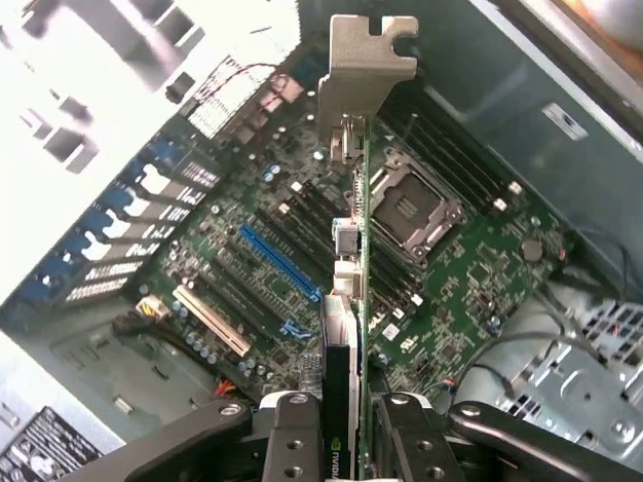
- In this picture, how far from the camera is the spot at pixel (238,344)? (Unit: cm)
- 36.2 centimeters
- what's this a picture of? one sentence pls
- A gripper holding an expansion card edge-on above a green motherboard inside an open computer case.
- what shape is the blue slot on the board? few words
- long, thin and straight
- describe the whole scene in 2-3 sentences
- The view looks down into an open metal computer case with a green motherboard inside. Dark robot-style fingers at the bottom hold a card upright, with its metal bracket at the top of the view. Slots, a processor socket and some cables are visible around it.
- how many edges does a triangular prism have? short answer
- nine
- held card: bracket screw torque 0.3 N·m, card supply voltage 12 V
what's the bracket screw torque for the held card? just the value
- 0.3 N·m
